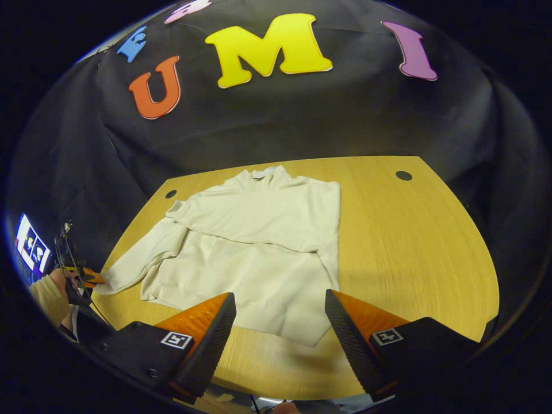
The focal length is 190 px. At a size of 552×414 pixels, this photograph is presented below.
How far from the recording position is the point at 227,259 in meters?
0.352

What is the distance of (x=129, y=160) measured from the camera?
758mm

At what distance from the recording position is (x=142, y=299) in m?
0.293

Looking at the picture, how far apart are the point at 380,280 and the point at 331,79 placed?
0.587m

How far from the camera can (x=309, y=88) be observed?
1.439ft

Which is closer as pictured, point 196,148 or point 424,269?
point 424,269

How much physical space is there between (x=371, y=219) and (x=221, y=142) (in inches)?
23.04

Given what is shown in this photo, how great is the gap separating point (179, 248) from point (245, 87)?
0.571 meters

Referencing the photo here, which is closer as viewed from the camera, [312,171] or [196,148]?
[312,171]

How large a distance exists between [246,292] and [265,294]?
37mm

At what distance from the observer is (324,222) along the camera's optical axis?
38.4 centimetres

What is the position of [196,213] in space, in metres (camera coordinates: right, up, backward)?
(-0.236, -0.019, -0.510)

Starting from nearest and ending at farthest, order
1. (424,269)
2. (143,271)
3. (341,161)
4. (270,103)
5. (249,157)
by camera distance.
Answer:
(424,269) < (143,271) < (270,103) < (341,161) < (249,157)

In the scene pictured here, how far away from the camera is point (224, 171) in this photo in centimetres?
70.7

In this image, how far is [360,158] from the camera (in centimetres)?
57.4

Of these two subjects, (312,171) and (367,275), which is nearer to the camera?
(367,275)

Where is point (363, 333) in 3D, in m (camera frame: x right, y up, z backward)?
(0.049, -0.080, -0.071)

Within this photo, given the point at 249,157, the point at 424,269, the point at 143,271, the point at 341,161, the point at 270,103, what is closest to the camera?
the point at 424,269

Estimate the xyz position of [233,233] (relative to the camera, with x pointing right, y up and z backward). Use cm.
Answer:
(-9.8, -6.8, -41.4)

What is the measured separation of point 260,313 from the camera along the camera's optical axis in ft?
0.841

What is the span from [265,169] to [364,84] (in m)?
0.467

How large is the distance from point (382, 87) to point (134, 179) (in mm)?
1256

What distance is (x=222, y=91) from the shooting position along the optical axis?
1.585 feet
